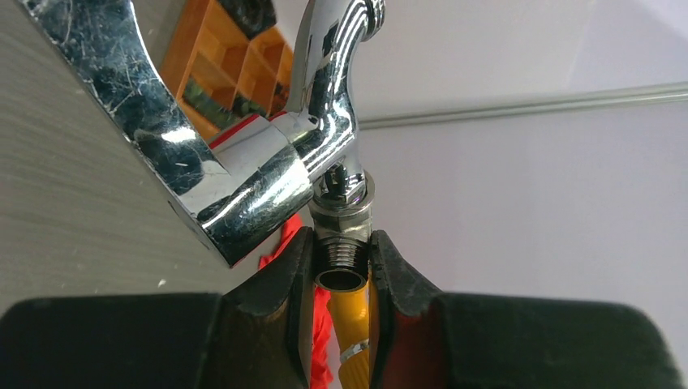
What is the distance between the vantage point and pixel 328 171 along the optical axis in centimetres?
11.0

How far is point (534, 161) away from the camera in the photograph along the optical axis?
0.849 m

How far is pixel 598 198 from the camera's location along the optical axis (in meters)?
0.774

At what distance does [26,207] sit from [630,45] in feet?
3.203

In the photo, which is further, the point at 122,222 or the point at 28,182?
the point at 122,222

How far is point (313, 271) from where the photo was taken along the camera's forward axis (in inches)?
5.01

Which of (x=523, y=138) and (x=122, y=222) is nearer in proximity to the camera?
(x=122, y=222)

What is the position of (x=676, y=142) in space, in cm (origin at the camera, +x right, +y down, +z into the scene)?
(72.8, -11.9, 75.9)

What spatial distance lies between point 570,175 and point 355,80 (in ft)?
1.824

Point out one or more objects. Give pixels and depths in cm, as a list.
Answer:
- shiny silver faucet (325, 121): 10.1 cm

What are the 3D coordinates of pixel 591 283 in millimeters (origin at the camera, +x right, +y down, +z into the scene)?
(519, 181, 725)

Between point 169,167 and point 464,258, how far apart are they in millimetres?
823

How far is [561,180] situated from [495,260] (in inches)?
9.64

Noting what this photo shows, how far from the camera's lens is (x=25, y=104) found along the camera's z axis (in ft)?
1.039

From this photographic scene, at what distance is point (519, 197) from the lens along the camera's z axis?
32.81 inches

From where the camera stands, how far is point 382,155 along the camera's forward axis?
39.43 inches

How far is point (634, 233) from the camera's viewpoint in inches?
28.67

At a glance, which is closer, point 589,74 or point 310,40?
point 310,40
